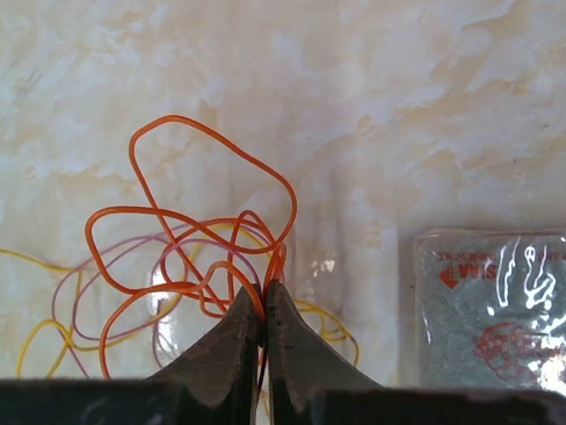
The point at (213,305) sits 216 millimeters from the camera.
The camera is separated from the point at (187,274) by 221 millimeters.
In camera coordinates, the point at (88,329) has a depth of 232 millimeters.
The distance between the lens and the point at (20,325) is 244 millimeters.
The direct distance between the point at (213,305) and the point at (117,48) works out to 145 millimeters.
